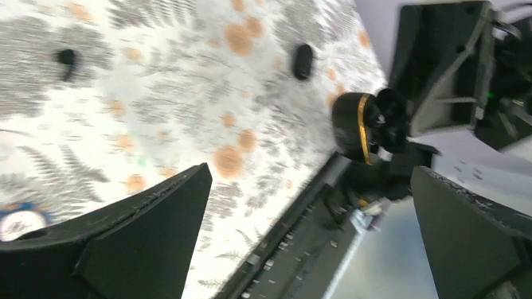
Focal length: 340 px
**Determine whether the blue poker chip at (x=22, y=217) is within 20 cm of the end-effector fingertips.**
No.

